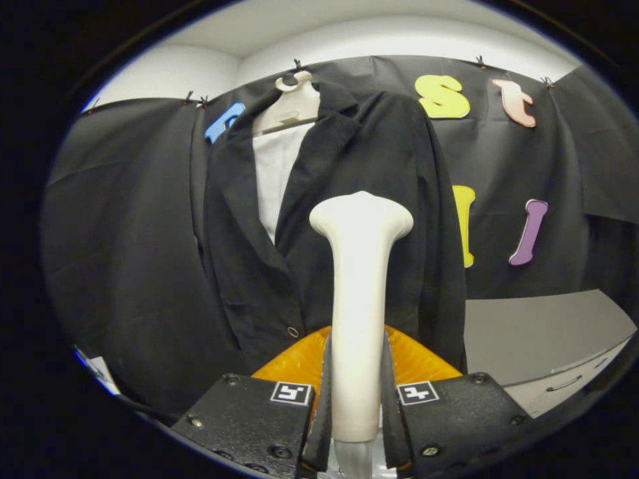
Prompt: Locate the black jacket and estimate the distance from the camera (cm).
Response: (354, 173), 24.9 cm

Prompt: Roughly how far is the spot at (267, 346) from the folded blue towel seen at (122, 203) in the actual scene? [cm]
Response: not in view

